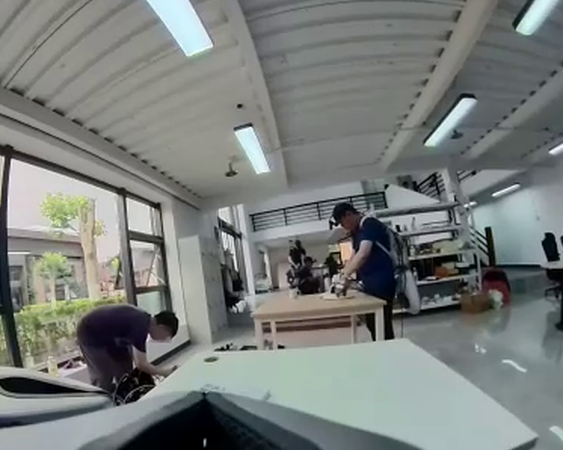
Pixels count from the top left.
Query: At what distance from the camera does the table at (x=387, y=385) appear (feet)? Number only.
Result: 1.5
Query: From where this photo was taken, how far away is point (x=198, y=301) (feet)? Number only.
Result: 10.9
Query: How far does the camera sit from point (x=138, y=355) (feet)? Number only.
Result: 4.0
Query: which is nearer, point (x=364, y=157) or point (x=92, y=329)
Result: point (x=92, y=329)
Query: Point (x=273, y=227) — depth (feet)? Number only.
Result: 18.4
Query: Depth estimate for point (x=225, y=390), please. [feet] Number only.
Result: 1.5
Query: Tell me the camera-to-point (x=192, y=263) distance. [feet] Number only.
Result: 11.3
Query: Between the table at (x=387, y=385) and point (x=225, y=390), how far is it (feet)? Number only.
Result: 1.3
